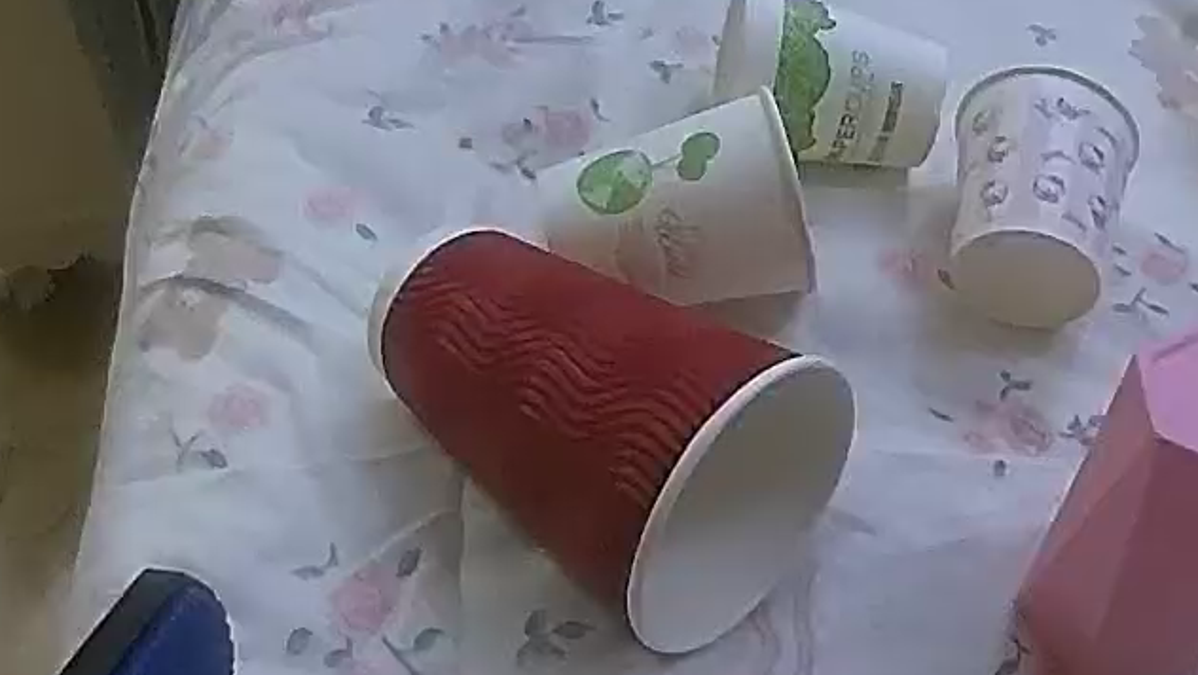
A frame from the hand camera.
Input: Which sideways nudge to the pink hexagonal cup at pixel <1162, 537> is the risky one with the red paper cup at pixel <668, 452> nearby, left or right from the camera's view?
(A) left (B) right
Output: A
Input: If the pink hexagonal cup at pixel <1162, 537> and the red paper cup at pixel <668, 452> traded places in a tray, with the red paper cup at pixel <668, 452> moving to where the pink hexagonal cup at pixel <1162, 537> is, which way in the image would the red paper cup at pixel <668, 452> move, left or right?
(A) right (B) left
Output: A
